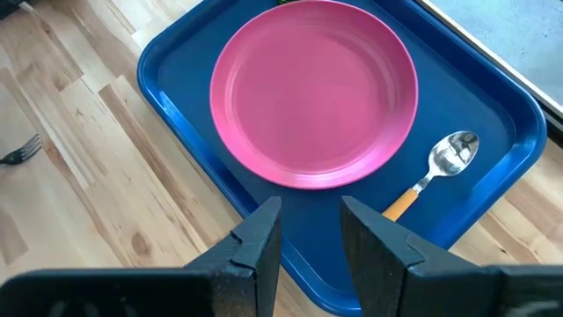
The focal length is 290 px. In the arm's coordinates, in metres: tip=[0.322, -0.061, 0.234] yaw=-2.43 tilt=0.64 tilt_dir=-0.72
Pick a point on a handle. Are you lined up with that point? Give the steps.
Handle: at (398, 208)
Spot straight below the gripper: (318, 229)
Error right in the image ≈ 0.093 m
Error up in the image ≈ 0.022 m
Image right, in the arm's axes = (cos(yaw), sin(yaw)) = (cos(-2.43), sin(-2.43)) = (-0.757, -0.653)
Image up, in the arm's axes = (-sin(yaw), cos(yaw)) = (0.653, -0.757)
Move = error right * image right + error up * image up = 0.093 * (-0.757, -0.653) + 0.022 * (0.653, -0.757) = (-0.056, -0.077) m
Goal = tip + move = (0.322, -0.061) + (-0.056, -0.077) = (0.266, -0.138) m
Distance to move = sqrt((-0.056)^2 + (-0.077)^2) = 0.095 m
Lined up (within 0.02 m)? 0.095 >= 0.02, so no
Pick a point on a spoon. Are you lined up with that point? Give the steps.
Spoon: at (454, 151)
Spot straight below the gripper: (318, 229)
Error right in the image ≈ 0.160 m
Error up in the image ≈ 0.086 m
Image right, in the arm's axes = (cos(yaw), sin(yaw)) = (cos(-2.43), sin(-2.43)) = (-0.757, -0.653)
Image up, in the arm's axes = (-sin(yaw), cos(yaw)) = (0.653, -0.757)
Move = error right * image right + error up * image up = 0.160 * (-0.757, -0.653) + 0.086 * (0.653, -0.757) = (-0.065, -0.170) m
Goal = tip + move = (0.322, -0.061) + (-0.065, -0.170) = (0.257, -0.231) m
Distance to move = sqrt((-0.065)^2 + (-0.170)^2) = 0.182 m
Lined up (within 0.02 m)? 0.182 >= 0.02, so no
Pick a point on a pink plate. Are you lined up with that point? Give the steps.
Pink plate: at (315, 88)
Spot straight below the gripper: (318, 229)
Error right in the image ≈ 0.002 m
Error up in the image ≈ 0.180 m
Image right, in the arm's axes = (cos(yaw), sin(yaw)) = (cos(-2.43), sin(-2.43)) = (-0.757, -0.653)
Image up, in the arm's axes = (-sin(yaw), cos(yaw)) = (0.653, -0.757)
Move = error right * image right + error up * image up = 0.002 * (-0.757, -0.653) + 0.180 * (0.653, -0.757) = (0.116, -0.138) m
Goal = tip + move = (0.322, -0.061) + (0.116, -0.138) = (0.438, -0.199) m
Distance to move = sqrt(0.116^2 + (-0.138)^2) = 0.180 m
Lined up (within 0.02 m)? 0.180 >= 0.02, so no
